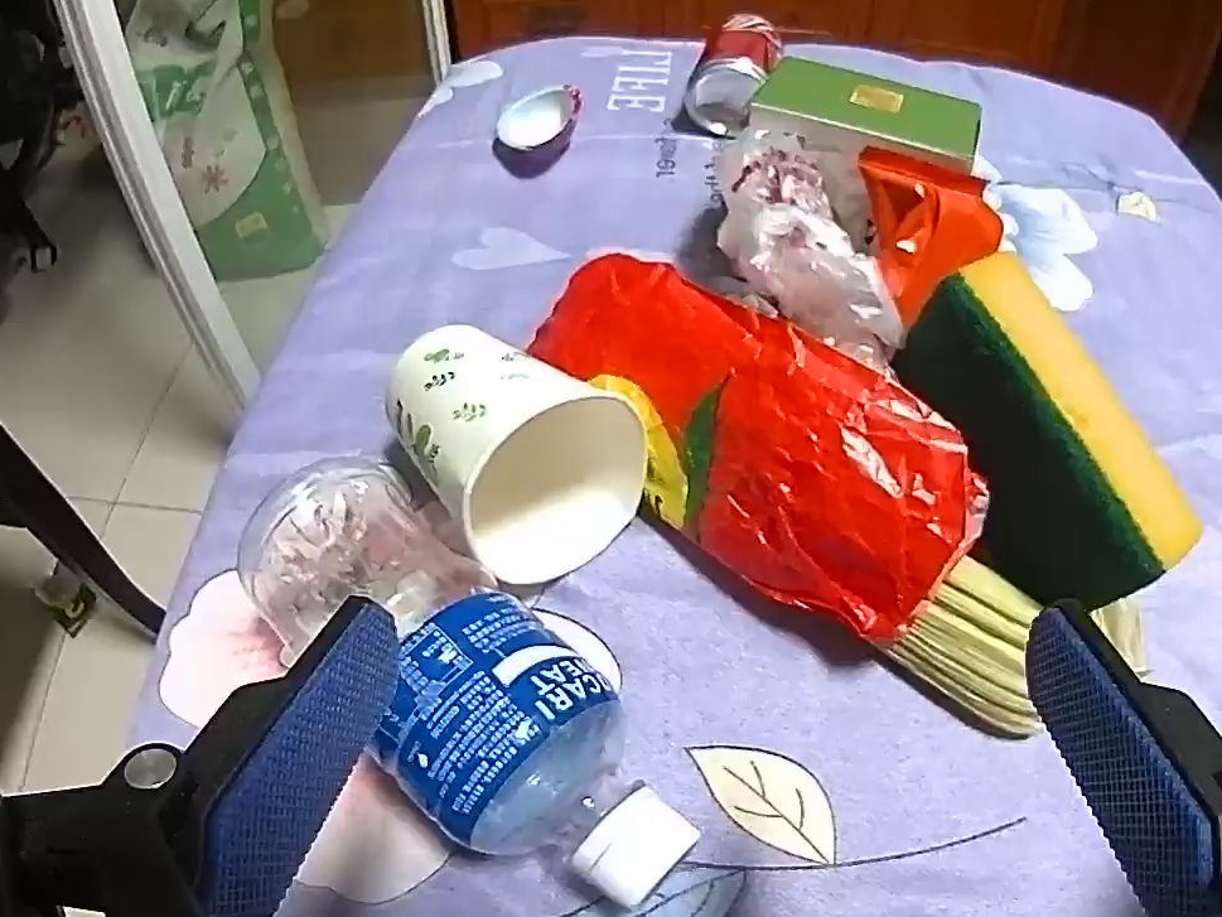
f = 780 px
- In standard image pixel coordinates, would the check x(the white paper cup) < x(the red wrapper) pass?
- yes
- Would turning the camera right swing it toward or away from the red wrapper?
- toward
